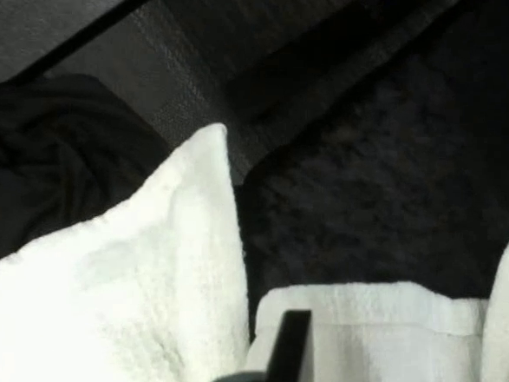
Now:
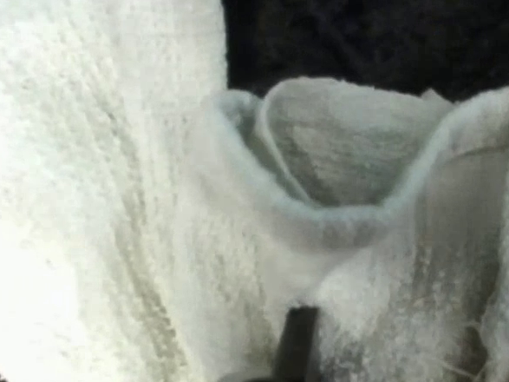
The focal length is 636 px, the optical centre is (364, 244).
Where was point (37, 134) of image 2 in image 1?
[110, 368]
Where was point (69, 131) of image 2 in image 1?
[133, 366]
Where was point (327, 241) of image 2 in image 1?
out of view
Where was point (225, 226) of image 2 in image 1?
out of view
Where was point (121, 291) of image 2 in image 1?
out of view
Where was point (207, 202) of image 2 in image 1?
out of view
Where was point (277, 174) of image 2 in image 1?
out of view
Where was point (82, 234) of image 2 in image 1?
out of view
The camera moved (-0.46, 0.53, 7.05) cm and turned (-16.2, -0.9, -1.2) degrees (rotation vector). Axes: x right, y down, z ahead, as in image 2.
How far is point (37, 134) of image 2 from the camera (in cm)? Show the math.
In image 1: (110, 368)
Lens distortion: small
Corrected for the turn = (110, 368) rotated by (16.2, 0.9, 1.2) degrees = (124, 181)
Shift in x = 124 − 37 = 87 px
Pixels from centre = 124 − 364 = -240 px
Depth = (focal length × move right − pixels from centre × move ahead) ÷ shift = (636 × (-0.46) − (-240) × 7.05) ÷ 87 = (-292.56 − (-1692)) ÷ 87 = 1399.44 ÷ 87 = 16.1 cm
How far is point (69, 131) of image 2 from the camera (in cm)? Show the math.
In image 1: (133, 366)
Lens distortion: small
Corrected for the turn = (133, 366) rotated by (16.2, 0.9, 1.2) degrees = (147, 180)
Shift in x = 147 − 69 = 78 px
Pixels from centre = 147 − 364 = -217 px
Depth = (focal length × move right − pixels from centre × move ahead) ÷ shift = (636 × (-0.46) − (-217) × 7.05) ÷ 78 = (-292.56 − (-1529.85)) ÷ 78 = 1237.29 ÷ 78 = 15.9 cm
